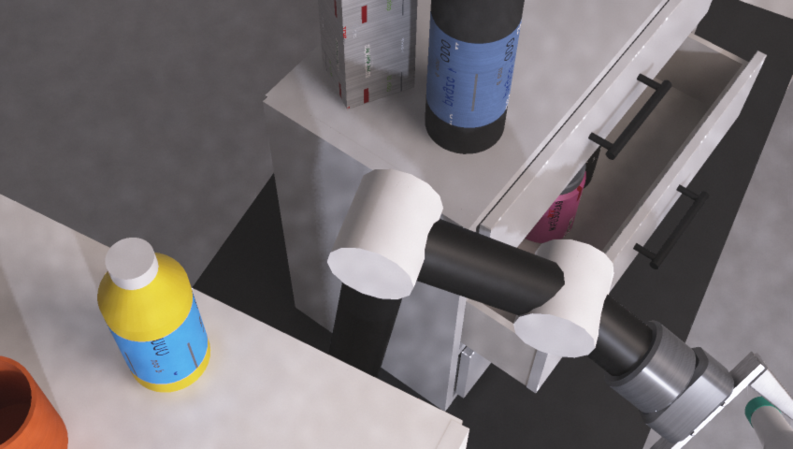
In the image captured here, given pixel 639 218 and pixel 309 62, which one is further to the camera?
pixel 639 218

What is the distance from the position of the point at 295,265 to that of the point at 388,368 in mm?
178

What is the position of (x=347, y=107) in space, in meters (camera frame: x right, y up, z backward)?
(-0.047, 0.112, -0.977)

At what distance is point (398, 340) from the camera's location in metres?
1.197

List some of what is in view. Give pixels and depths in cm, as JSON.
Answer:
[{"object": "bottle", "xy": [153, 316], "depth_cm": 64.7}]

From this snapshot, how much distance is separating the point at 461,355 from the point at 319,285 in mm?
194

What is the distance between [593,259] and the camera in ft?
2.570

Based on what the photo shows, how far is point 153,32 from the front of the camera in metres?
2.770

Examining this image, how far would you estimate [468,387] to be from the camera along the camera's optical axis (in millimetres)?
1249

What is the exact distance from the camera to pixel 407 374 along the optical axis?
1.257 m

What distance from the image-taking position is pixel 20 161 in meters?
2.536

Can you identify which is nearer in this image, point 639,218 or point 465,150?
point 465,150

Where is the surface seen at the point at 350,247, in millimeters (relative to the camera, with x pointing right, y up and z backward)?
(-31, -15, -687)

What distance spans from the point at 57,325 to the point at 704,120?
30.71 inches

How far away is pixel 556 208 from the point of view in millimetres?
1147

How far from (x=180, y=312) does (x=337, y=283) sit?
538 millimetres

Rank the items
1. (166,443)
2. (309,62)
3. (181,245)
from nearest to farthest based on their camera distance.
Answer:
1. (166,443)
2. (309,62)
3. (181,245)

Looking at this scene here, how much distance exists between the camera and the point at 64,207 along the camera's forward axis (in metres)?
2.465
